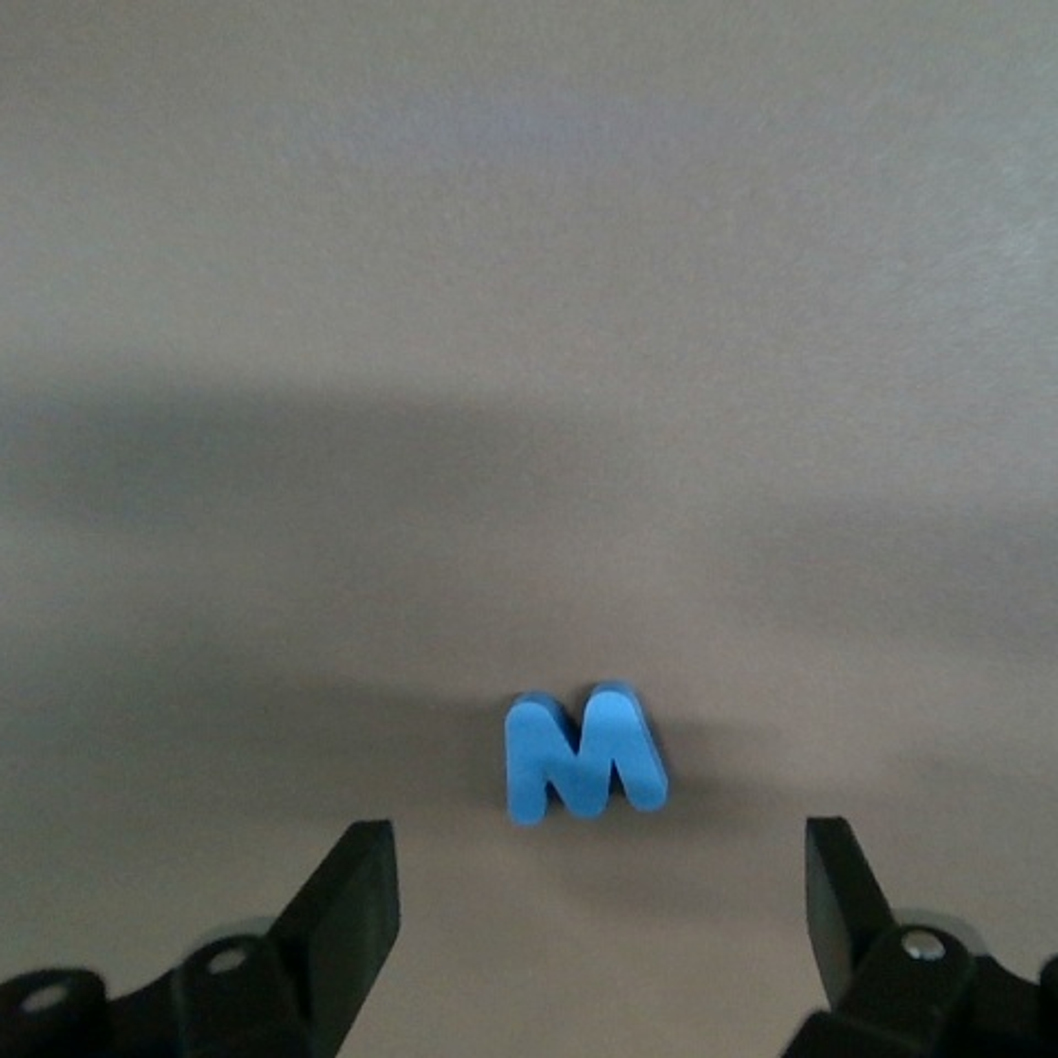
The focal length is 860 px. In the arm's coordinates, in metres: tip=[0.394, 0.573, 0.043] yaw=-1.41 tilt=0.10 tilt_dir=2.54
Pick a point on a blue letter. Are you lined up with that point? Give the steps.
Blue letter: pixel (547, 750)
Going straight down, the gripper lands at: (620, 760)
Gap right in the picture ~ -0.017 m
Gap up in the picture ~ 0.003 m
Picture right, in the arm's axes = (cos(yaw), sin(yaw)) = (cos(-1.41), sin(-1.41)) = (0.160, -0.987)
Picture up, in the arm's axes = (-sin(yaw), cos(yaw)) = (0.987, 0.160)
Move = gap right * picture right + gap up * picture up = -0.017 * (0.160, -0.987) + 0.003 * (0.987, 0.160) = (0.000, 0.017) m
New position = tip + move = (0.394, 0.573) + (0.000, 0.017) = (0.394, 0.590) m
Length of the move = sqrt(0.000**2 + 0.017**2) = 0.017 m
Lined up (within 0.02 m)? 0.017 < 0.02, so yes
